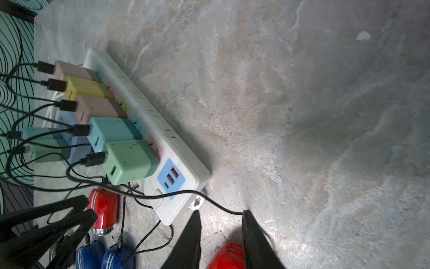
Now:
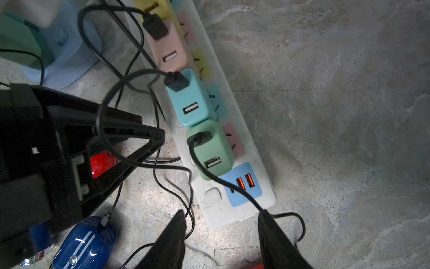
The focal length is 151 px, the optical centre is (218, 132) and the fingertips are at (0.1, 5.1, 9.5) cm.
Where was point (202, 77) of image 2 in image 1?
[126, 114]
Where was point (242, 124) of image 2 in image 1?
[155, 131]
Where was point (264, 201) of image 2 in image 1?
[189, 185]
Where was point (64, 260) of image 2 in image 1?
out of view
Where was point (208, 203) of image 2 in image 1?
[156, 203]
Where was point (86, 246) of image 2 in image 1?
[110, 265]
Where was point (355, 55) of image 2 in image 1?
[226, 17]
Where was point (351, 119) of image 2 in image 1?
[246, 72]
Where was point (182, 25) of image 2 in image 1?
[109, 88]
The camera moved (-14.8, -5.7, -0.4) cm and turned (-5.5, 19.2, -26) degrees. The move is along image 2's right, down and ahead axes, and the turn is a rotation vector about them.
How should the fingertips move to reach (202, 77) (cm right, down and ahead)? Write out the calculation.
Same point in image 1: (126, 114)
Lens distortion: small
With the camera's turn undone = (126, 114) rotated by (5.5, -19.2, 26) degrees = (62, 24)
Parallax in x = 62 - 202 = -140 px
Pixels from centre = 62 - 218 = -156 px
Depth = (focal length · move right - pixels from centre · move ahead) / parallax = (151 · (-14.8) - (-156) · (-0.4)) / (-140) = (-2234.8 - 62.4) / (-140) = -2297.2 / (-140) = 16.4 cm
Right of the camera ≈ -1.8 cm
Down from the camera ≈ -5.6 cm
Offset = (right, down, depth) - fingertips = (-1.8, -5.6, 16.4) - (0.1, 5.1, 9.5) = (-1.9, -10.7, 6.9) cm
Between the fingers? no
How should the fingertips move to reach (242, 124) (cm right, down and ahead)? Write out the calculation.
Same point in image 1: (155, 131)
Lens distortion: small
With the camera's turn undone = (155, 131) rotated by (5.5, -19.2, 26) degrees = (96, 67)
Parallax in x = 96 - 242 = -146 px
Pixels from centre = 96 - 218 = -122 px
Depth = (focal length · move right - pixels from centre · move ahead) / parallax = (151 · (-14.8) - (-122) · (-0.4)) / (-146) = (-2234.8 - 48.8) / (-146) = -2283.6 / (-146) = 15.6 cm
Right of the camera = (x - centre x) · depth / focal length = (242 - 218) · 15.6 / 151 = 2.5 cm
Down from the camera = (y - centre y) · depth / focal length = (124 - 132) · 15.6 / 151 = -0.8 cm
Offset = (right, down, depth) - fingertips = (2.5, -0.8, 15.6) - (0.1, 5.1, 9.5) = (2.4, -5.9, 6.1) cm
Between the fingers? no
